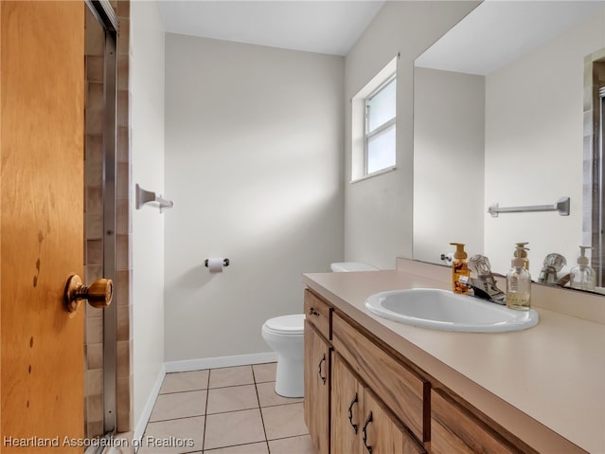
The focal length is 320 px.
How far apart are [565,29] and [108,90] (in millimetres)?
1723

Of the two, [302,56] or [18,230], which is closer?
[18,230]

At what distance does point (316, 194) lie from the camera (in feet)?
8.80

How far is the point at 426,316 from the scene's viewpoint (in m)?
1.17

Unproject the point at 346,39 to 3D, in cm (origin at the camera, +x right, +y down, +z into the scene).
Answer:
(34, -142, 246)

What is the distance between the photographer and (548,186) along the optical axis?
3.30 ft

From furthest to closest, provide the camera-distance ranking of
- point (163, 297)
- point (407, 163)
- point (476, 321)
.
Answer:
point (163, 297)
point (407, 163)
point (476, 321)

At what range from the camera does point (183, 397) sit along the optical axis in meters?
2.05

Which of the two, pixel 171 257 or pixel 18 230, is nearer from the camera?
pixel 18 230

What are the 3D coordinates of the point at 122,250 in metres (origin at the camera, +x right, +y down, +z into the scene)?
(-0.81, 0.11, 1.47)

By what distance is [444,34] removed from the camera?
1479mm

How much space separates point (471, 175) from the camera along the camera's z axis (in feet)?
4.40

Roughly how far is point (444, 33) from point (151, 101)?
164 cm

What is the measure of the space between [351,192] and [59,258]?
219cm

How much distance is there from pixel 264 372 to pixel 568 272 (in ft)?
6.65

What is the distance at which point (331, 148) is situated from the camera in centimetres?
271

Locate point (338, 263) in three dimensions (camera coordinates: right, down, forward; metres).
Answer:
(0.29, 0.29, 2.64)

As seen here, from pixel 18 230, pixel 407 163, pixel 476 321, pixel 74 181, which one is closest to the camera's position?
pixel 18 230

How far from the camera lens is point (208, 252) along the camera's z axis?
2.47m

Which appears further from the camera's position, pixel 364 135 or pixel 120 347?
pixel 364 135

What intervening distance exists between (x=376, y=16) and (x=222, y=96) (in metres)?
1.23

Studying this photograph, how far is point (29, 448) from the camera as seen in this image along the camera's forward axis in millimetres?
472

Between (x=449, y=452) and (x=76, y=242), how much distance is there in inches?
32.6
